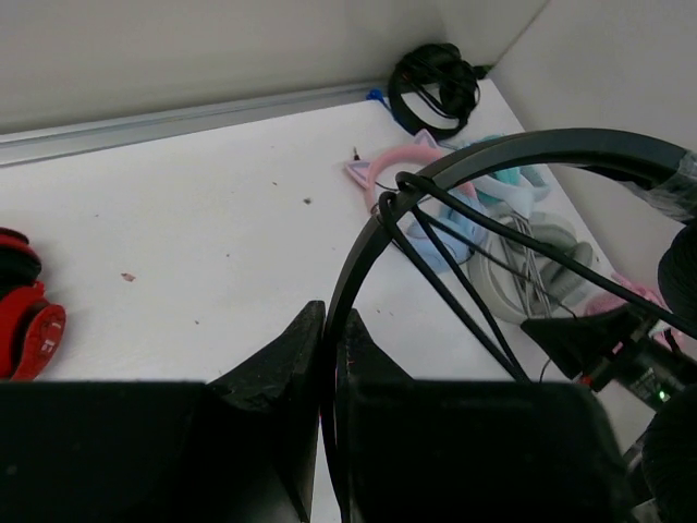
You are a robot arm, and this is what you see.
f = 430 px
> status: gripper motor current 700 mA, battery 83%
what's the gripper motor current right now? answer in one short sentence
the gripper motor current is 700 mA.
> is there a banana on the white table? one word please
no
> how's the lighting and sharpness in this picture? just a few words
dim and a bit soft
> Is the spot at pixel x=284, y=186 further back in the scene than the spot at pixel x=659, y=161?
Yes
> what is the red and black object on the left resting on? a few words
on the white table
